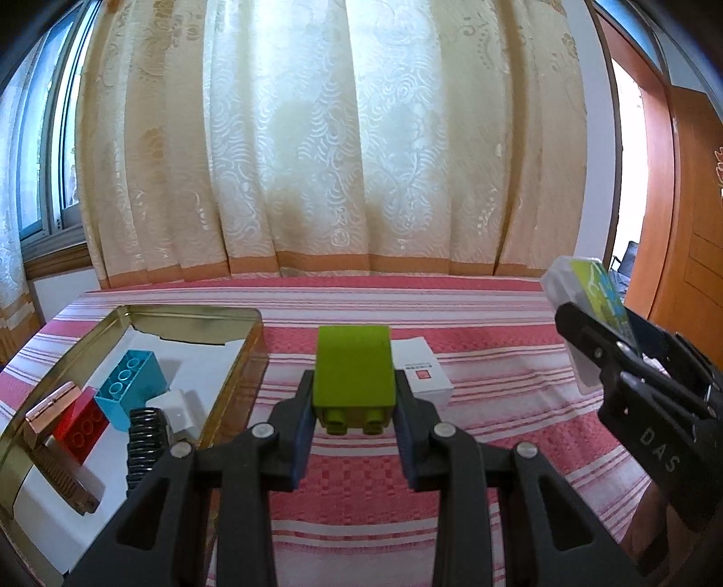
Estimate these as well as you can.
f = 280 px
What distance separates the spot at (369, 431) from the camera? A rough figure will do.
I'd estimate 101 mm.
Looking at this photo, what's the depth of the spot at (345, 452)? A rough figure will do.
176 mm, roughly.
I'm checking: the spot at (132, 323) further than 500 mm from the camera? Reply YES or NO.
NO.
